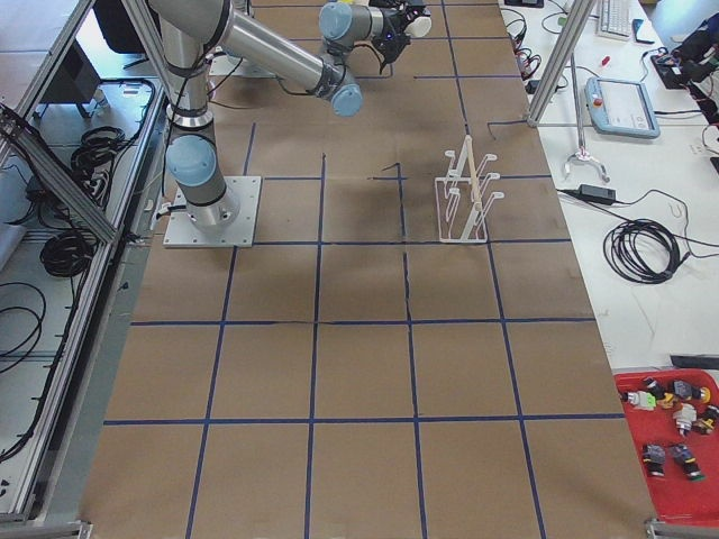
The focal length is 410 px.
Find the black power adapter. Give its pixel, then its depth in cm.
(602, 194), 133.1 cm
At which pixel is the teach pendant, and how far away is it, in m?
(617, 107), 1.520 m
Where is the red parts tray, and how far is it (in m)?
(672, 414), 1.000 m
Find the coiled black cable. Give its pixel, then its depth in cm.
(642, 250), 123.6 cm
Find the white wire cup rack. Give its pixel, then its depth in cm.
(463, 206), 123.2 cm
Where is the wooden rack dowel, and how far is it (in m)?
(475, 195), 1.031 m
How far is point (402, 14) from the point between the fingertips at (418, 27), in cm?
10.5
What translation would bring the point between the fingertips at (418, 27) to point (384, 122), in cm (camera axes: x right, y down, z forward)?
-7.7, 17.4, 26.8
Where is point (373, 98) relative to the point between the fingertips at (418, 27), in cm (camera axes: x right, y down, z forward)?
-11.3, 6.3, 33.5
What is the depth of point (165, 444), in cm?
92.4
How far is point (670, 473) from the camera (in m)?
0.940
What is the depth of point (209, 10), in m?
0.743
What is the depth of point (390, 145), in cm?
137.0
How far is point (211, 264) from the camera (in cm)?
114.9
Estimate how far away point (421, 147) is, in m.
1.358
